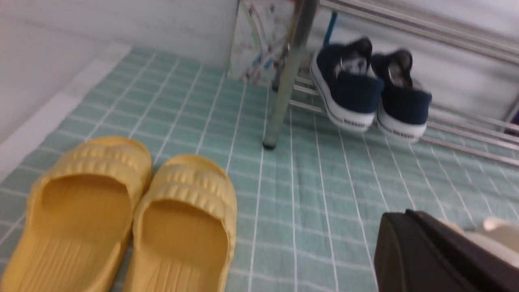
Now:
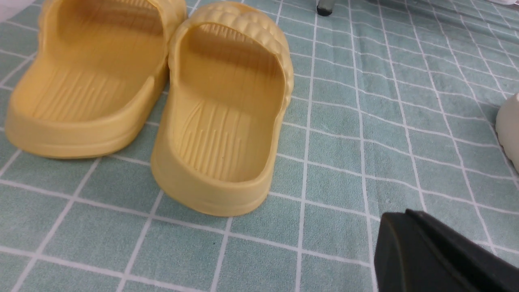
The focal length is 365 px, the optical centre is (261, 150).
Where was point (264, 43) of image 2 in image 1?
[211, 210]
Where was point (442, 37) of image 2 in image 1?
[368, 161]
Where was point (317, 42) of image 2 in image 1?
[262, 180]
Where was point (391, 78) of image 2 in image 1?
[324, 211]
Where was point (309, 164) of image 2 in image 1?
out of view
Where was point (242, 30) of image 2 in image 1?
[193, 202]
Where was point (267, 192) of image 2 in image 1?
out of view
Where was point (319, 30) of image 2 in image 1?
[264, 166]
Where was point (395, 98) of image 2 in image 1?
[326, 232]
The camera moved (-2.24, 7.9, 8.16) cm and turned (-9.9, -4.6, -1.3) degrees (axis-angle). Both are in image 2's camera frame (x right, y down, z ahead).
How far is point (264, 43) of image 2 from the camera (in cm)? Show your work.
In image 1: (211, 210)
Lens distortion: small
With the camera's turn undone = (211, 210) rotated by (9.9, 4.6, 1.3) degrees = (241, 145)
Shift in y = 145 - 43 = 102 px
Pixels from centre = 145 - 150 = -5 px
Depth = (focal length * move down - pixels from centre * move ahead) / shift = (365 * 7.9 - (-5) * 8.16) / 102 = (2883.5 - (-40.8)) / 102 = 2924.3 / 102 = 28.7 cm
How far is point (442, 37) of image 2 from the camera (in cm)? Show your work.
In image 1: (368, 161)
Lens distortion: small
With the camera's turn undone = (368, 161) rotated by (9.9, 4.6, 1.3) degrees = (402, 100)
Shift in y = 100 - 37 = 63 px
Pixels from centre = 100 - 150 = -50 px
Depth = (focal length * move down - pixels from centre * move ahead) / shift = (365 * 7.9 - (-50) * 8.16) / 63 = (2883.5 - (-408)) / 63 = 3291.5 / 63 = 52.2 cm
